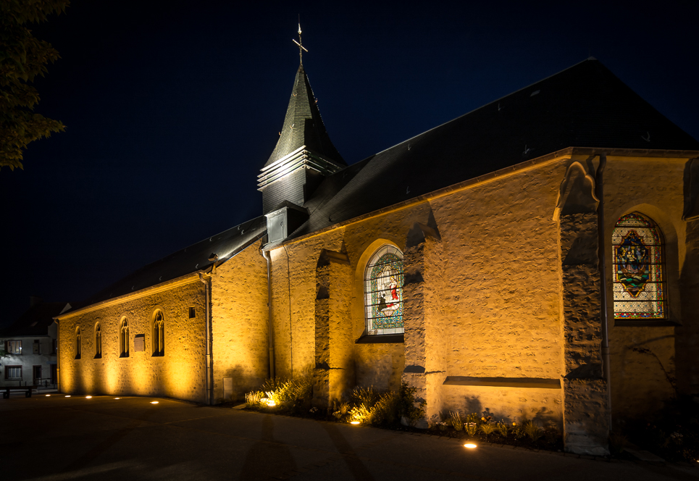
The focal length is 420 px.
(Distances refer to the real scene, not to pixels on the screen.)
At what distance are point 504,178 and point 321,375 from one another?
260 inches

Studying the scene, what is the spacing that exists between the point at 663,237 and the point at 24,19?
37.7 ft

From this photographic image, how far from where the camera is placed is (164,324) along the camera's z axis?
16094 mm

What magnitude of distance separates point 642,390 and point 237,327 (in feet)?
36.2

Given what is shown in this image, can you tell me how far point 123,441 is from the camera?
27.9ft

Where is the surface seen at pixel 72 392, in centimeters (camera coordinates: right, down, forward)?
(-1533, 840, 2339)

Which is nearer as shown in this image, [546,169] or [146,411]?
[546,169]

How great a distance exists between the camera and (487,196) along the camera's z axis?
9220mm

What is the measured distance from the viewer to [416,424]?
8.62 meters

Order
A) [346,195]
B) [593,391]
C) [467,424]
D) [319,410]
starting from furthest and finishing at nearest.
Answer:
1. [346,195]
2. [319,410]
3. [467,424]
4. [593,391]

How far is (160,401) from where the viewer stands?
580 inches

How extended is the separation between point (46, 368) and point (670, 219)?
4498 cm

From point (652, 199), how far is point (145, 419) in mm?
12838

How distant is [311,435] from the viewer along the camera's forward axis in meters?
8.53

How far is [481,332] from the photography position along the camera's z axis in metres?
8.93

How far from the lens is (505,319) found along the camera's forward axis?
8595mm

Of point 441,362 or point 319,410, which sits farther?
point 319,410

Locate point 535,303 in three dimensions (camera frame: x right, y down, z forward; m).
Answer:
(3.68, 1.24, 8.24)

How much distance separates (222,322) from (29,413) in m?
6.74

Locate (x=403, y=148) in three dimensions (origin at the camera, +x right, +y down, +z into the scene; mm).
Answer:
(1849, -3163, 14398)

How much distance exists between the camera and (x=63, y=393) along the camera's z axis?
77.9 feet

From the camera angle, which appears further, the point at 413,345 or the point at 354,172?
the point at 354,172

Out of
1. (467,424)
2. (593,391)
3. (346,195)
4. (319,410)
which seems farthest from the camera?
(346,195)
